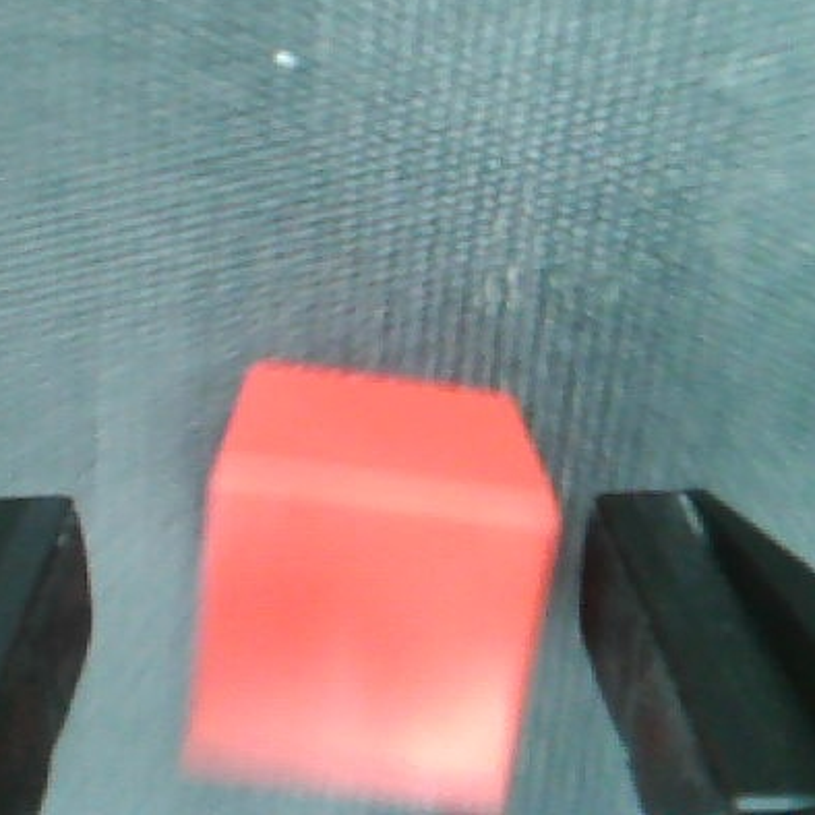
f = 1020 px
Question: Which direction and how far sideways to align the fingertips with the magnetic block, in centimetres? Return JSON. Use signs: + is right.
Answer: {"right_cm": 0.5}

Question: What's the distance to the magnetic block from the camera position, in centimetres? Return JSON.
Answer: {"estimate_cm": 10.1}

